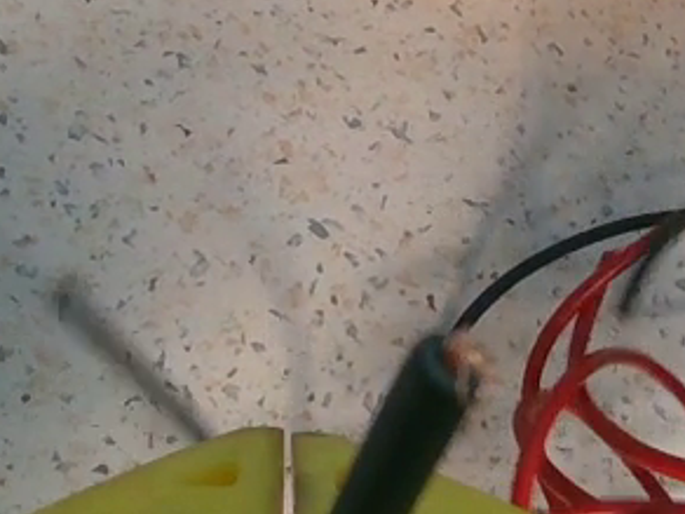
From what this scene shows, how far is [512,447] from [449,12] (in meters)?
0.100

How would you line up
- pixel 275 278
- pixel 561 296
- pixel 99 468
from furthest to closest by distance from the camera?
pixel 561 296 > pixel 275 278 > pixel 99 468

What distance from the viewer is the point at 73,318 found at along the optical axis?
0.165 m

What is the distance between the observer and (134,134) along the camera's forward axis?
17.7 centimetres

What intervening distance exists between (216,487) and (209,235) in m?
0.103

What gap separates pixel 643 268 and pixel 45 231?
140 millimetres

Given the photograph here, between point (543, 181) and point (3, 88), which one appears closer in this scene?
point (3, 88)

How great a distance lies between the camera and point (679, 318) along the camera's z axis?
22.8cm

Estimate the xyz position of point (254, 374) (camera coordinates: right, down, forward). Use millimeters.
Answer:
(-17, 22, 178)

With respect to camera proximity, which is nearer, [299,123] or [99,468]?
[99,468]

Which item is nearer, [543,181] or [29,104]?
[29,104]

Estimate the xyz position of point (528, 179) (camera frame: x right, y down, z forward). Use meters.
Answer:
(0.043, -0.018, 0.217)

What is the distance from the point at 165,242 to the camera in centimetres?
17.6

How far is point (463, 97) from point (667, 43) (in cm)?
7.1

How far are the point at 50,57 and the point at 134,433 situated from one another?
0.073 meters

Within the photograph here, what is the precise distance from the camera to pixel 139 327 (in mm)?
170

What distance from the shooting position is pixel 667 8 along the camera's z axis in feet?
0.822

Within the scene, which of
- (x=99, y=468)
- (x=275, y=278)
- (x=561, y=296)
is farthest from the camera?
(x=561, y=296)

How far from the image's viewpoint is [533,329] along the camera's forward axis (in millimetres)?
208

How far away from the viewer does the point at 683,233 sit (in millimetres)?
234

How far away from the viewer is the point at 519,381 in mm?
204

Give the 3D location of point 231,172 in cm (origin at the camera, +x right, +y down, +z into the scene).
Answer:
(-2.3, -1.7, 18.5)

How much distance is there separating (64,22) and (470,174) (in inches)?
3.76
